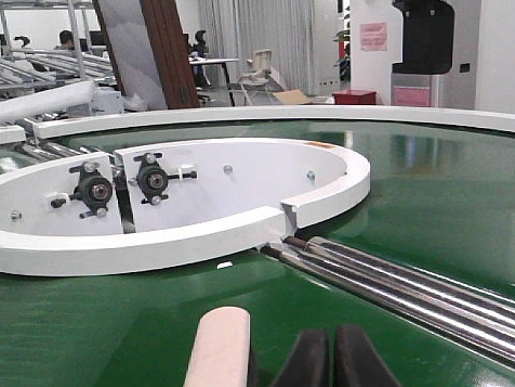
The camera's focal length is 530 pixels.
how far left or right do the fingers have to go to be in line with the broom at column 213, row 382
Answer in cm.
6.6cm left
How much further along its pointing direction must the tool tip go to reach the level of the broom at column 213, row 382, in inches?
roughly 6.3in
